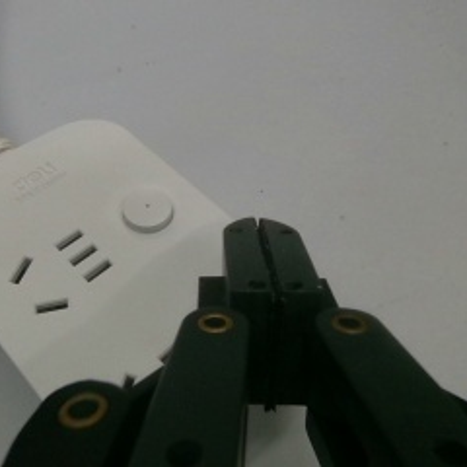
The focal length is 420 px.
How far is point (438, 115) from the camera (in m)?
0.206
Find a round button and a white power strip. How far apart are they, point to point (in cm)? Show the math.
Round button: at (146, 203), depth ~ 12.1 cm
White power strip: at (72, 232), depth ~ 11.5 cm
Difference in the image plane ~ 2.1 cm
Depth difference = 12.1 - 11.5 = 0.6 cm
Total distance = sqrt(difference in the image plane**2 + depth difference**2) = sqrt(2.1**2 + 0.6**2) = 2.2 cm
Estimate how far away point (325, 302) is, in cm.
8.2
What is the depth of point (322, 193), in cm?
17.2
